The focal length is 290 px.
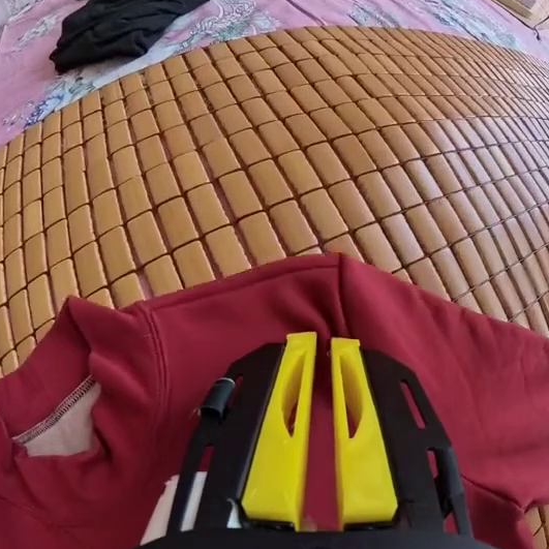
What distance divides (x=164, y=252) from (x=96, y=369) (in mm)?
83

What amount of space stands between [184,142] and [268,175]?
7.6cm

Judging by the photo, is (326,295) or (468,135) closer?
(326,295)

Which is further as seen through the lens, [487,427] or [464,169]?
[464,169]

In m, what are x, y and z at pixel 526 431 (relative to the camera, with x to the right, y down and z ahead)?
(0.186, 0.110, 0.139)

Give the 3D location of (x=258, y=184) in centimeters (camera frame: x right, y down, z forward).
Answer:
(-1.2, -6.3, 20.5)

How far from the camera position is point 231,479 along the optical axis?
60 mm

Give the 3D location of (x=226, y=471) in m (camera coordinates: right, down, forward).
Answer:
(-0.014, 0.048, 0.062)

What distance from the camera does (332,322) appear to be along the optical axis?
16.7cm

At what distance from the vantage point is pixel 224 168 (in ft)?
0.689

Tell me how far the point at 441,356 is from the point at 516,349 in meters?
0.068

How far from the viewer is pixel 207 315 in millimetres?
170

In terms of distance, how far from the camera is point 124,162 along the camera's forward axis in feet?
0.706

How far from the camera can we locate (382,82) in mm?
254

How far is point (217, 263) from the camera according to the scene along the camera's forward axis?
18.5 centimetres

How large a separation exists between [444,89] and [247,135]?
0.233m

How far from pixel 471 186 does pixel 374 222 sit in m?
0.110

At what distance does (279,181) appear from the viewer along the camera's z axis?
20.6 cm

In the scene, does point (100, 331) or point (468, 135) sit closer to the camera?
point (100, 331)

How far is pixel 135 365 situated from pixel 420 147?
0.888ft

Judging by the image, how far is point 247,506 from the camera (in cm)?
5.4
